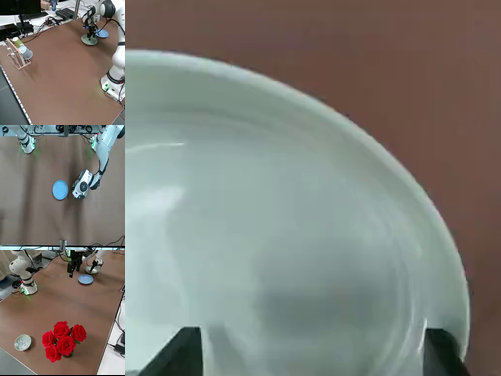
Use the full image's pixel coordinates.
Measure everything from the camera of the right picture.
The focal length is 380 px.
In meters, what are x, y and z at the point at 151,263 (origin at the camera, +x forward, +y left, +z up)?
(0.144, 0.061, -0.029)

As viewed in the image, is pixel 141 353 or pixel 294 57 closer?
pixel 294 57

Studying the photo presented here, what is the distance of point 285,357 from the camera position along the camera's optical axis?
0.155 meters

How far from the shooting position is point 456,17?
113 mm

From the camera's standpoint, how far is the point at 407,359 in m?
0.148

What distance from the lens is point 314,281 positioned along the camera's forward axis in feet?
0.478

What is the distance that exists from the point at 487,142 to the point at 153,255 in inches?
5.01

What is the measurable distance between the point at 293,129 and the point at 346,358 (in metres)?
0.097

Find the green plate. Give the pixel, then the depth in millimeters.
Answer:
(265,195), 136 millimeters

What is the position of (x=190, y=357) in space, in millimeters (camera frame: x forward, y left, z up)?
(130, 42, -59)

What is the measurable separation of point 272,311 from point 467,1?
12.7cm

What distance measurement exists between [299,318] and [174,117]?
3.48 inches

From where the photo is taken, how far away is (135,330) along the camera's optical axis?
0.499ft

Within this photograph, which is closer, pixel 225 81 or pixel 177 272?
pixel 225 81

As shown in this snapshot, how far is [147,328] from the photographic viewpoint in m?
0.152

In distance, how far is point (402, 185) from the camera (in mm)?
127

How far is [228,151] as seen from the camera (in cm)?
13.1

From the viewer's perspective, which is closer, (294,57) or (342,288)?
(294,57)
